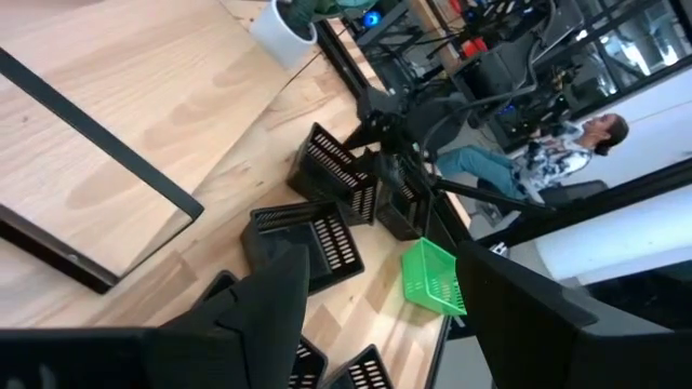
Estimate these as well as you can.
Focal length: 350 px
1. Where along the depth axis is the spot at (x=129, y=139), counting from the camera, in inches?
About 13.0 in.
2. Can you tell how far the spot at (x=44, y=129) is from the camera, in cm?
About 28.1 cm.
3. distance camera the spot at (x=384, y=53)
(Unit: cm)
About 255.6 cm.
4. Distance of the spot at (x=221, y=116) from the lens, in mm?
About 428 mm.
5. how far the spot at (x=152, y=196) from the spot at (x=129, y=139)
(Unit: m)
About 0.060 m.
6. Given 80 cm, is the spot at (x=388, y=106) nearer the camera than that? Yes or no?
Yes.
